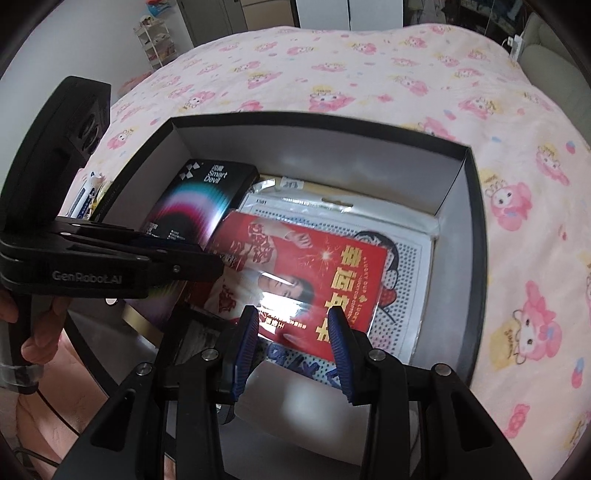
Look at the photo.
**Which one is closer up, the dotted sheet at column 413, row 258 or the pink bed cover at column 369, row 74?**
The dotted sheet.

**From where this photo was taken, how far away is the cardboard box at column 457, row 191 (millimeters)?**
Approx. 137 millimeters.

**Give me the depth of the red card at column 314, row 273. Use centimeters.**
Approx. 16.6 centimeters.

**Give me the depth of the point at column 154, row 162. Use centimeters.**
Approx. 21.1 centimeters.

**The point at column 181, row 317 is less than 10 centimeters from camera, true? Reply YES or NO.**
NO.

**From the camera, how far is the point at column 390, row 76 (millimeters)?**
Approx. 357 millimeters.

